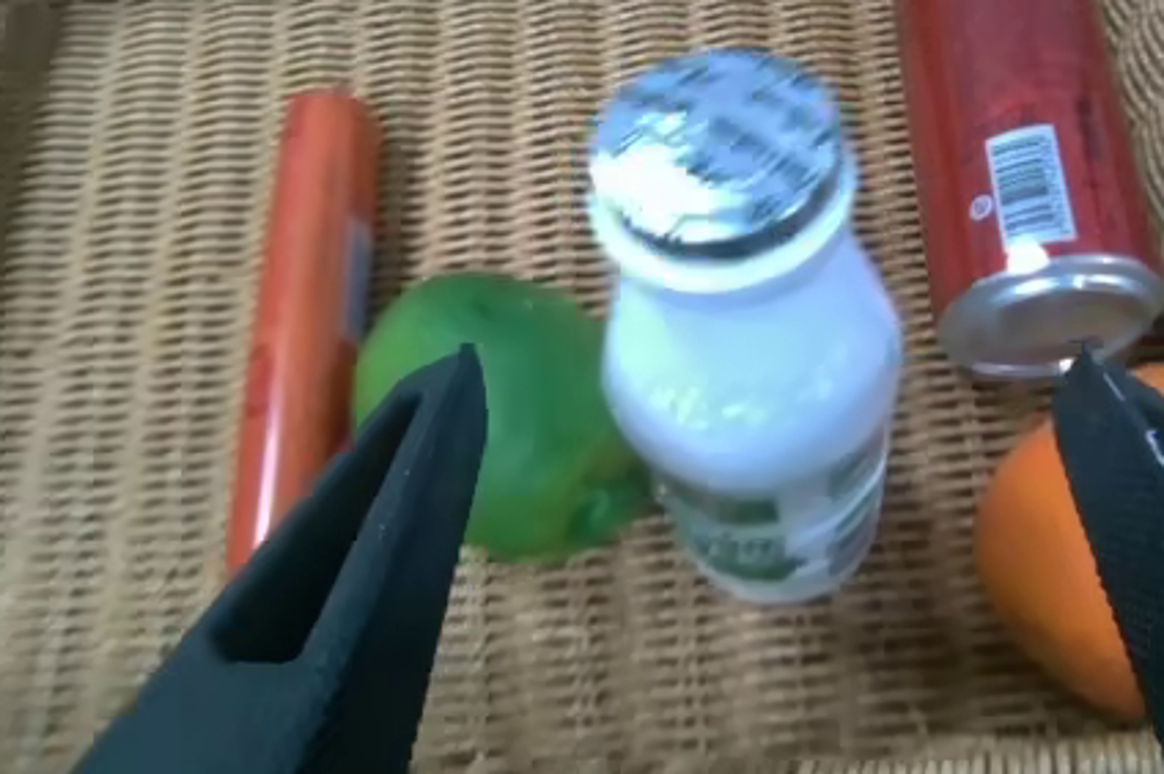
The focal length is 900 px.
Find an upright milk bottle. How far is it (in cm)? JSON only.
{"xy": [750, 377], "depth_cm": 13.2}
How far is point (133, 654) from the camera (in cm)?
24.1
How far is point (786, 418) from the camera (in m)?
0.138
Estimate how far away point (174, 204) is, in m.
0.299
